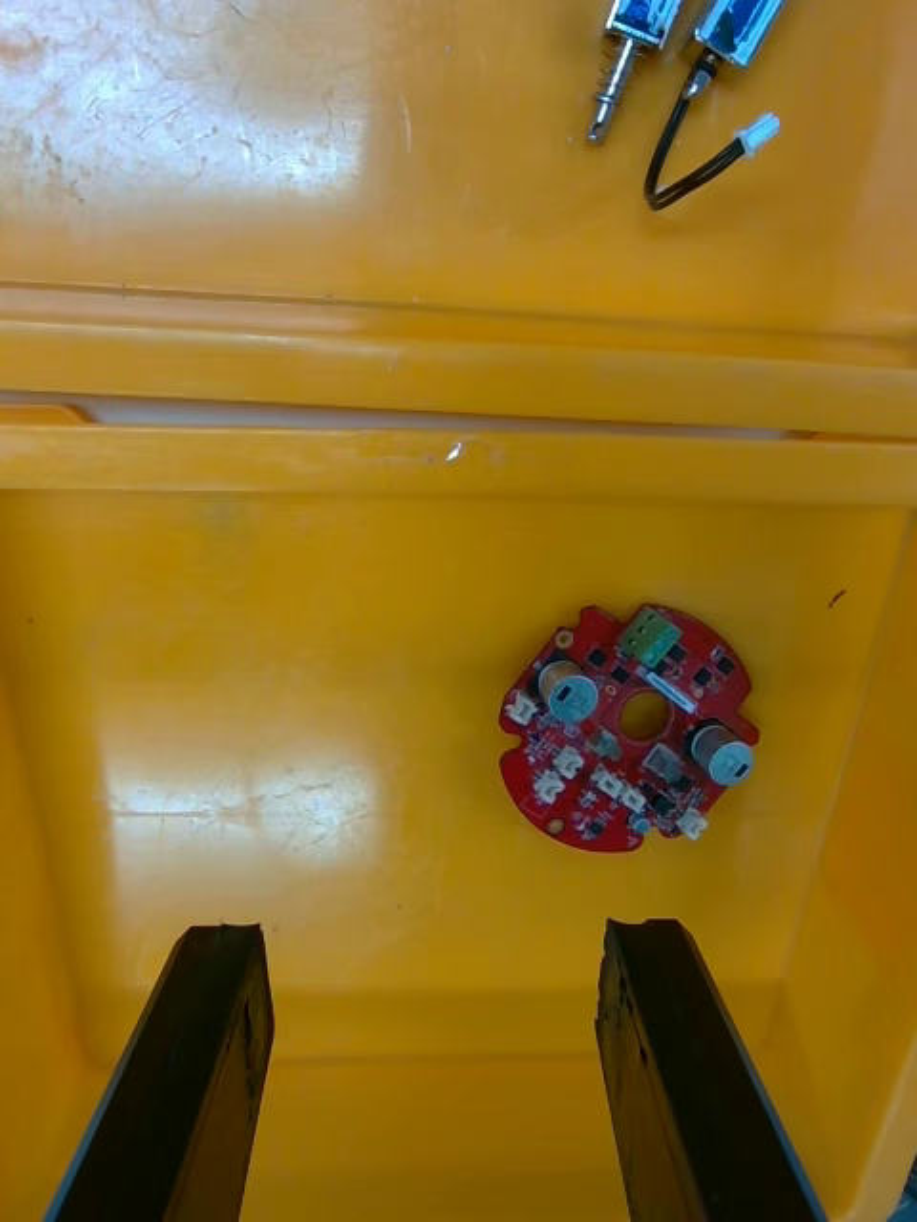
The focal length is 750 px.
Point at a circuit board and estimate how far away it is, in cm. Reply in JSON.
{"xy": [574, 766], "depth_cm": 25.2}
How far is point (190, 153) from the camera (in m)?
0.196
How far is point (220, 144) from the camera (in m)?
0.196
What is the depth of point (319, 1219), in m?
0.280
